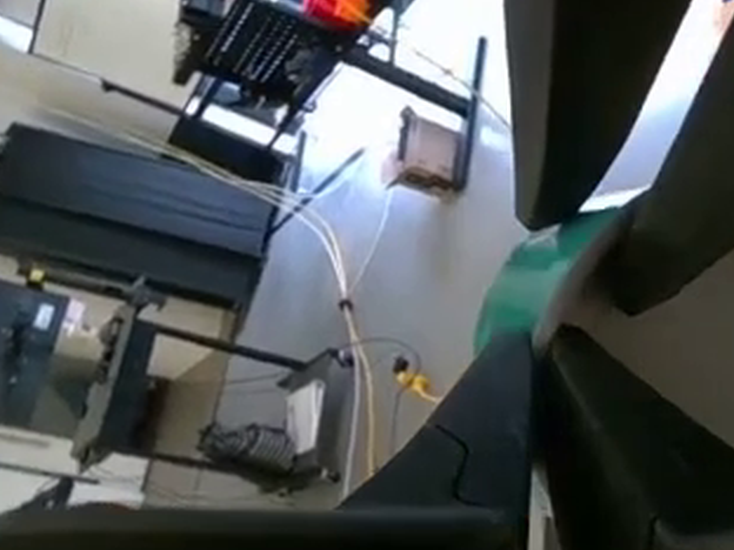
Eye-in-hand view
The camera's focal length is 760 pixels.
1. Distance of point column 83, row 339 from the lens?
316 cm
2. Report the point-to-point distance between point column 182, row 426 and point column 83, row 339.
144 cm
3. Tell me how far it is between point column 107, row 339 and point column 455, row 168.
154 cm
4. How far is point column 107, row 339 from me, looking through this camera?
313 cm
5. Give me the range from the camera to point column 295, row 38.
229 cm
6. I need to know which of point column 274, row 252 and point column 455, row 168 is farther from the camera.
Point column 274, row 252
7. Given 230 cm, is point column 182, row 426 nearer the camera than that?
No
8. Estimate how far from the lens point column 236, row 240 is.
487 cm
